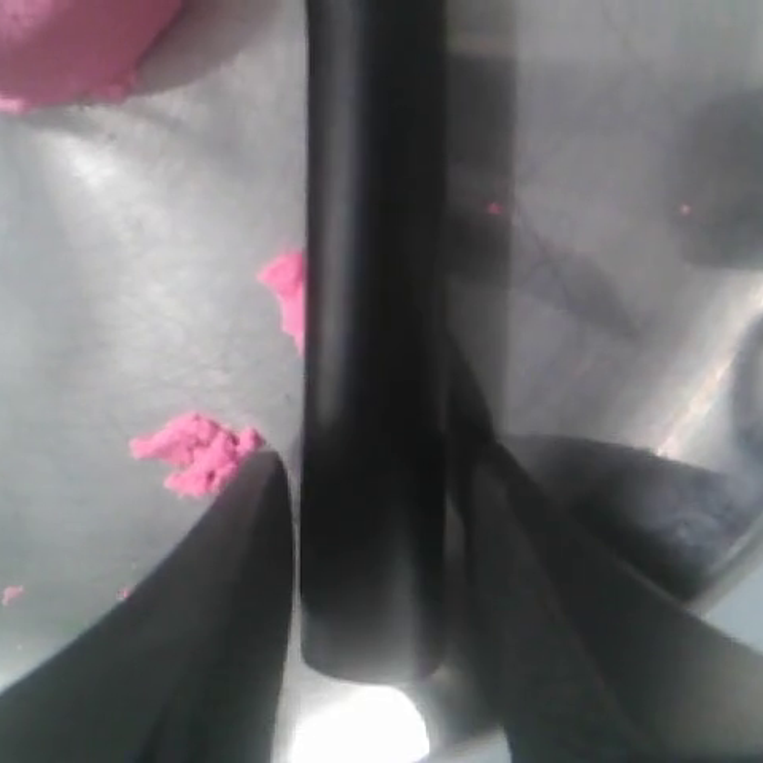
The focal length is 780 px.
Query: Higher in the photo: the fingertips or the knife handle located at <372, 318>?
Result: the knife handle located at <372, 318>
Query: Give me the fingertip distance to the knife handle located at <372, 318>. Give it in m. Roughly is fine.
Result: approximately 0.04 metres
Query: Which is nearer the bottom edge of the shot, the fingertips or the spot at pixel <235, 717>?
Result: the spot at pixel <235, 717>
